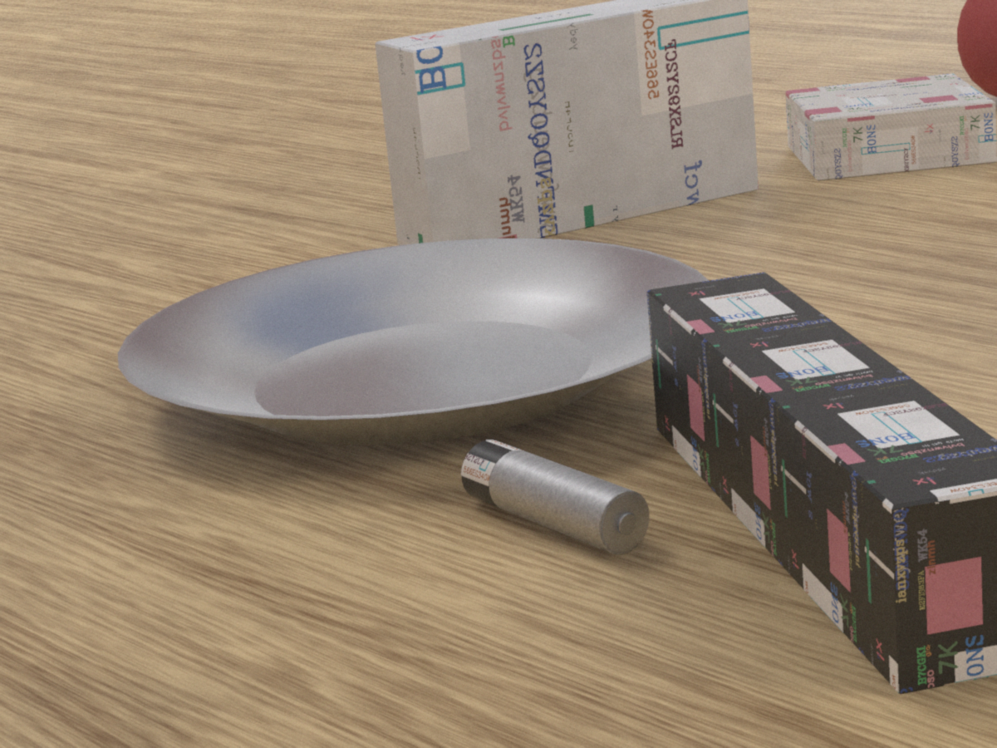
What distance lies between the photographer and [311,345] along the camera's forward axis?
0.789m

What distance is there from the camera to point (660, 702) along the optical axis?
499 millimetres

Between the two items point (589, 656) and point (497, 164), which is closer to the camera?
point (589, 656)

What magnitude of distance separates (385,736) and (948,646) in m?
0.133

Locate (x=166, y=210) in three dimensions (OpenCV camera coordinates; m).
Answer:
(-0.165, -0.081, 1.048)

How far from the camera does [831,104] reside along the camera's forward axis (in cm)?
99.7

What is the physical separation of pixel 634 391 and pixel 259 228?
1.072 ft

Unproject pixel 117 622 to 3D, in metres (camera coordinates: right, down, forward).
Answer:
(-0.104, 0.067, 0.574)

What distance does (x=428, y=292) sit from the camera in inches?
32.22

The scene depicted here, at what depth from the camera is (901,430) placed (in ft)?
1.713

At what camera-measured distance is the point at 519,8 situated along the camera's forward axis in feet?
5.200

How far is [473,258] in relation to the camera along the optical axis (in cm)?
82.8

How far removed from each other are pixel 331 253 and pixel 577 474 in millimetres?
362

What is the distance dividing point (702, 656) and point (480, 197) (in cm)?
41.6

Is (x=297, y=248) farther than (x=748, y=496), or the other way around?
(x=297, y=248)

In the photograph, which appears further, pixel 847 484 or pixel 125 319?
pixel 125 319

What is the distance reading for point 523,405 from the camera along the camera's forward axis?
662 mm
